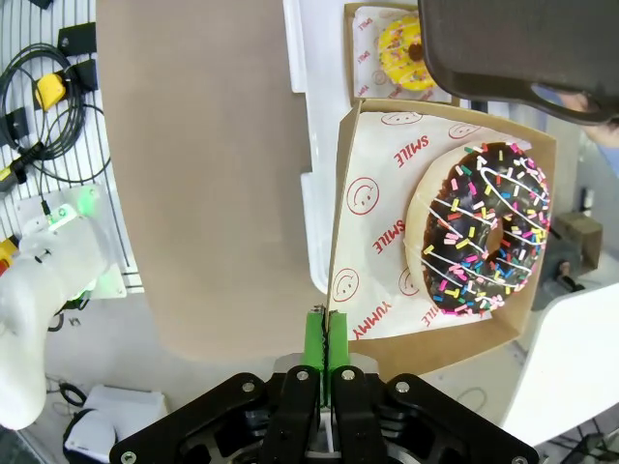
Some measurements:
Of the two, pixel (88,262) and the open brown cardboard box located at (387,193), the one nearest the camera is the open brown cardboard box located at (387,193).
Of the pair pixel (557,360) and pixel (406,227), the one farther out is pixel (557,360).
When pixel (377,56) and pixel (78,349) are compared by camera distance, the farther is pixel (78,349).
